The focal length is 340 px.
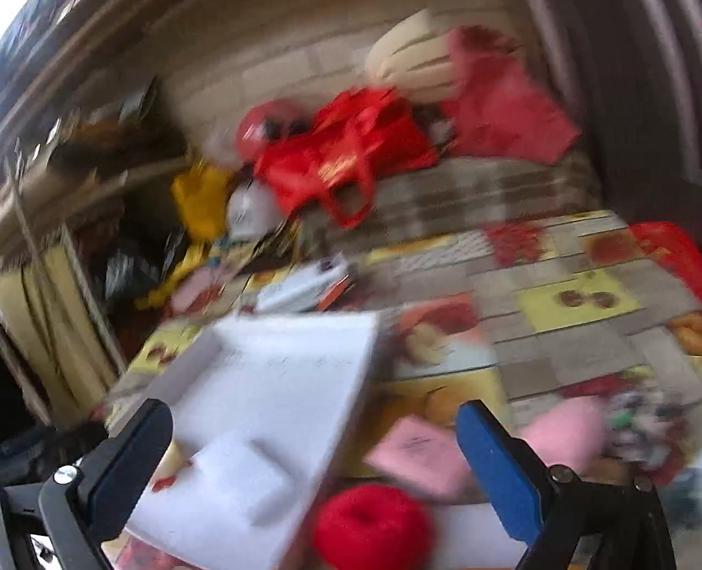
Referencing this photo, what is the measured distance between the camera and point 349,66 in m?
0.908

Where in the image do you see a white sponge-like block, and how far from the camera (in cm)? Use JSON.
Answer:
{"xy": [241, 473], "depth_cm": 23.7}

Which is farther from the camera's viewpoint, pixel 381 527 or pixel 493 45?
pixel 493 45

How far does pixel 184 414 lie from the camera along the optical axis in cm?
34.3

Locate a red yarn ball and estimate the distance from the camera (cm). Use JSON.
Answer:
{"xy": [373, 531], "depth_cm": 15.1}

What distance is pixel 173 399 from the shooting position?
1.195ft

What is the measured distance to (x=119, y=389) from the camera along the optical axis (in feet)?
1.388

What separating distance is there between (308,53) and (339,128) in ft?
1.481

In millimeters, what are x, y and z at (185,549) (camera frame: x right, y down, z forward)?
(-124, 208, 183)

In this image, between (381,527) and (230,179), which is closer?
(381,527)

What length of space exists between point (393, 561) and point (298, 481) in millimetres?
123

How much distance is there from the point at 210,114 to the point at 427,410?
1.169m

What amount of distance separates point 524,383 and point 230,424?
29.7cm

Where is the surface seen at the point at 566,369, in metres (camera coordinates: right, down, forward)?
(0.211, 0.077, 0.274)

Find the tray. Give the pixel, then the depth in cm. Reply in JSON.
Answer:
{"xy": [296, 366], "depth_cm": 38.8}

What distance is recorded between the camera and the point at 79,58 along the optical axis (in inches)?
24.27

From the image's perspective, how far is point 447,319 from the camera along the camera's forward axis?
409 millimetres

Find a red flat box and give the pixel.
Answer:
(687, 261)

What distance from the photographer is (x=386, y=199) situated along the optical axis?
0.745 m

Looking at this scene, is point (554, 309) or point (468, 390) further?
point (554, 309)

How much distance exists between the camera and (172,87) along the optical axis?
984 millimetres
